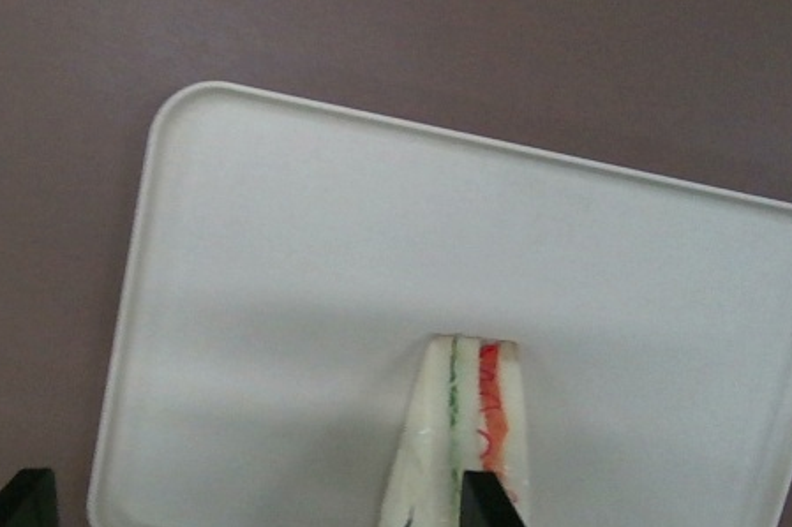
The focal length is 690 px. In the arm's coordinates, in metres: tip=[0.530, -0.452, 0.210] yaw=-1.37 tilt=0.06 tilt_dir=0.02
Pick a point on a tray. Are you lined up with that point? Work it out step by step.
Tray: at (313, 235)
Where the gripper would land: (286, 318)
Offset right in the picture ≈ 0.015 m
Offset up in the picture ≈ 0.044 m
Picture right, in the arm's axes = (cos(yaw), sin(yaw)) = (cos(-1.37), sin(-1.37)) = (0.199, -0.980)
Picture up, in the arm's axes = (-sin(yaw), cos(yaw)) = (0.980, 0.199)
Move = offset right × picture right + offset up × picture up = 0.015 × (0.199, -0.980) + 0.044 × (0.980, 0.199) = (0.046, -0.006) m
Target = tip + move = (0.530, -0.452) + (0.046, -0.006) = (0.576, -0.458) m
Length of the move = √(0.046² + (-0.006)²) = 0.046 m
Lined up (within 0.02 m)? 0.046 ≥ 0.02, so no
